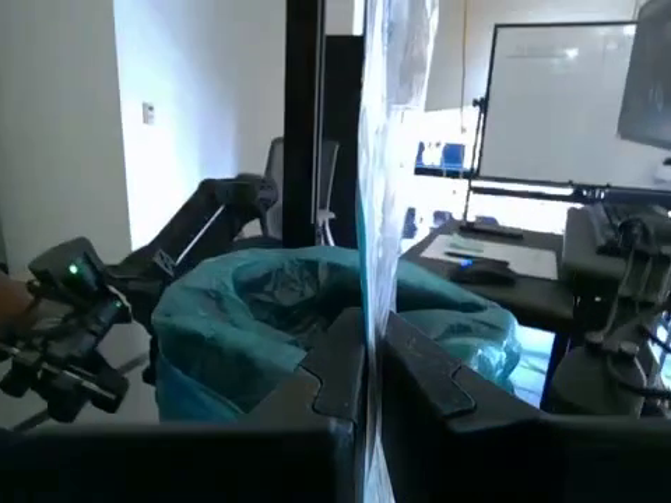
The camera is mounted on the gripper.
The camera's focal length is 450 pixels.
Input: Does point <67, 132> appear deeper in the image than point <538, 250>?
Output: Yes
Input: Depth comparison between point <63, 180> and point <489, 232>: which is farther? Tell me briefly.
Output: It would be point <63, 180>.
Input: If I'm looking through this camera, how far away is point <512, 118>? A rough figure will do. Tell me briefly.
Output: Approximately 2.6 meters.
Input: How long would a straight line from point <67, 132> to point <538, 250> be? A rough figure will do. Tell me briefly.
Output: Approximately 2.5 meters.
Input: Quick one: depth of point <98, 94>? A rough figure will do. Tell me briefly.
Output: Approximately 2.3 meters.
Input: Depth estimate for point <122, 210>, please. A rough figure will do. Tell me briefly.
Output: About 2.5 meters.
Input: Tell me the distance between point <512, 118> and point <98, 94>. A rough figure will do. Tell me briefly.
Output: Best guess: 2.2 meters.
